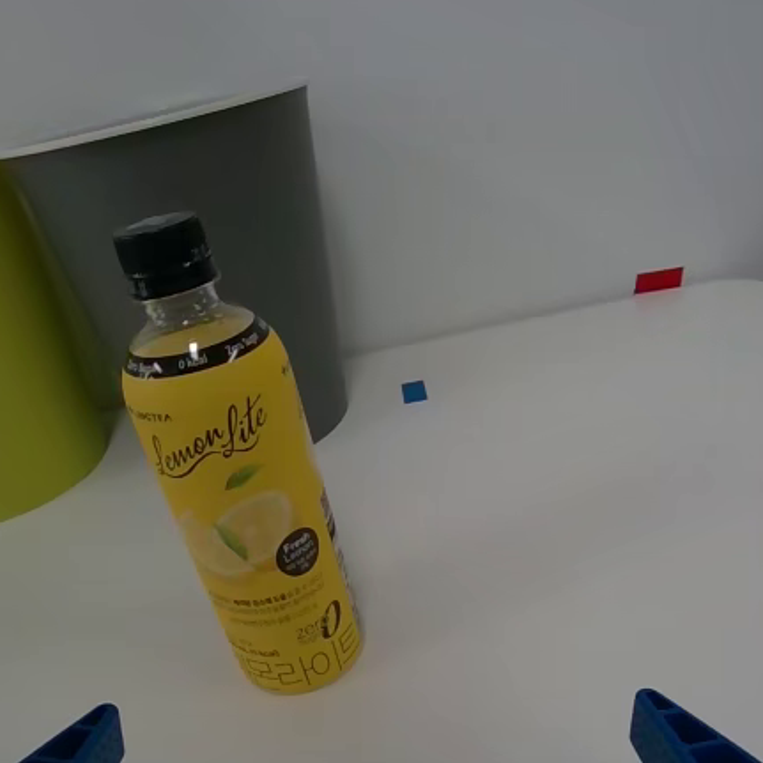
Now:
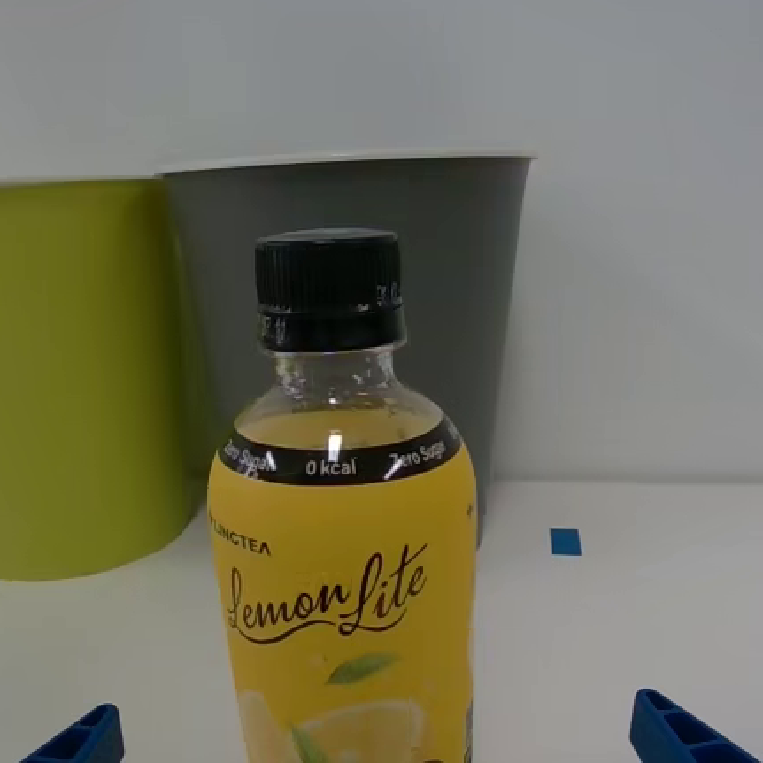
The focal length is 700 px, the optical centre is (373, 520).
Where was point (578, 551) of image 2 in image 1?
[424, 397]
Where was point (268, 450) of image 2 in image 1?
[154, 360]
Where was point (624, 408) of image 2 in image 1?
[443, 270]
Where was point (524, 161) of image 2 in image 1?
[301, 91]
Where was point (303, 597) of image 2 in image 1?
[197, 440]
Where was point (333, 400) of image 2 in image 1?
[186, 322]
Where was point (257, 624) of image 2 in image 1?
[175, 465]
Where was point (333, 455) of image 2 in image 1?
[193, 354]
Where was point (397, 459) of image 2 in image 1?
[231, 348]
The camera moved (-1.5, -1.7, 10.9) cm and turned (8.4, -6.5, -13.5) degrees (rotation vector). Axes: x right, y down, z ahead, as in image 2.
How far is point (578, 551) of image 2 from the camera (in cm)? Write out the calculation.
Same point in image 1: (424, 397)
Lens distortion: small
Corrected for the turn = (424, 397) rotated by (-8.4, 6.5, 13.5) degrees = (519, 524)
Shift in x = 519 - 578 = -59 px
Pixels from centre = 519 - 373 = 146 px
Depth = (focal length × move right - pixels from centre × move ahead) / shift = (700 × (-1.5) - 146 × 10.9) / (-59) = (-1050 - 1591.4) / (-59) = -2641.4 / (-59) = 44.8 cm
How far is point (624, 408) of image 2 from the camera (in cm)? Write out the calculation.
Same point in image 1: (443, 270)
Lens distortion: small
Corrected for the turn = (443, 270) rotated by (-8.4, 6.5, 13.5) degrees = (564, 408)
Shift in x = 564 - 624 = -60 px
Pixels from centre = 564 - 373 = 191 px
Depth = (focal length × move right - pixels from centre × move ahead) / shift = (700 × (-1.5) - 191 × 10.9) / (-60) = (-1050 - 2081.9) / (-60) = -3131.9 / (-60) = 52.2 cm
